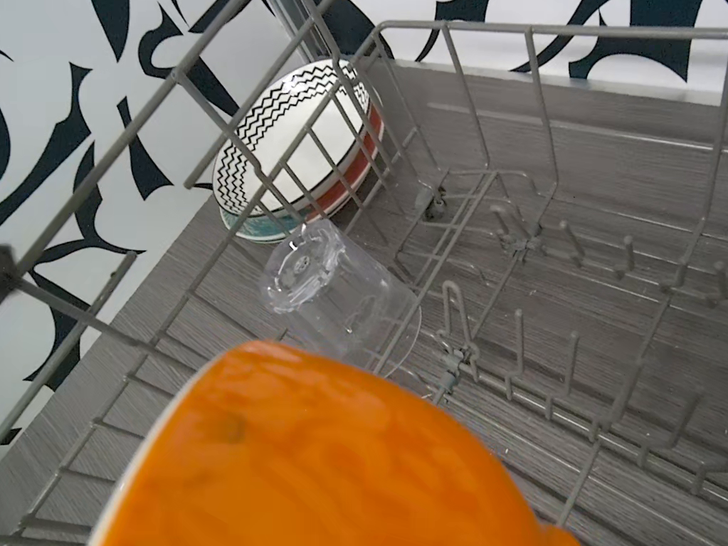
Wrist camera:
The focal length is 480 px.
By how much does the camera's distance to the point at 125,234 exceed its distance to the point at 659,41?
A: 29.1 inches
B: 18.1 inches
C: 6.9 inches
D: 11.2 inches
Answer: D
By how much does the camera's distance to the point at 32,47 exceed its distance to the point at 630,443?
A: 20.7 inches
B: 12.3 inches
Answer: B
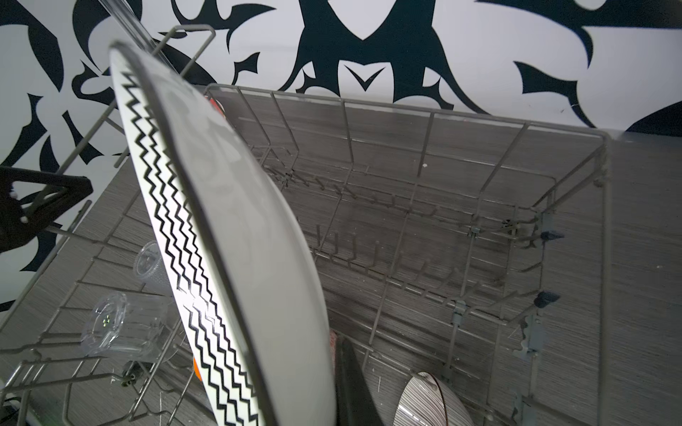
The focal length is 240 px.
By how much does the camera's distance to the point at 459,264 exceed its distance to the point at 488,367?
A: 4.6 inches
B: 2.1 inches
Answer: B
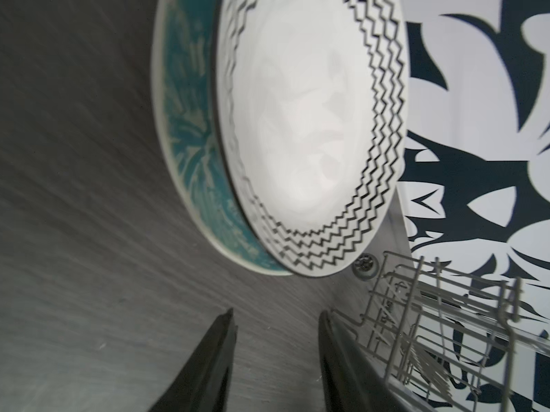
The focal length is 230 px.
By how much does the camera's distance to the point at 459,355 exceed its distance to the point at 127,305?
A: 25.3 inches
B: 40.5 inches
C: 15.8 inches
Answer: A
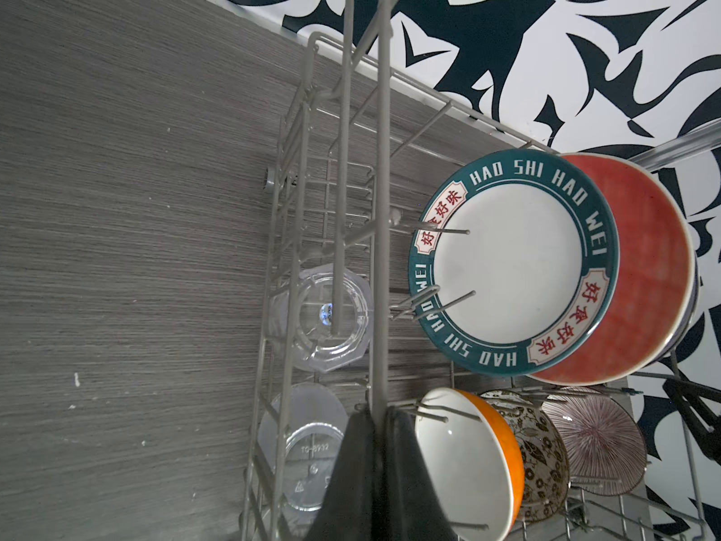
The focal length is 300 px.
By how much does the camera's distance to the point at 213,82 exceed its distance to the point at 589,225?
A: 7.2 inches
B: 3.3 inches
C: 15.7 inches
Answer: B
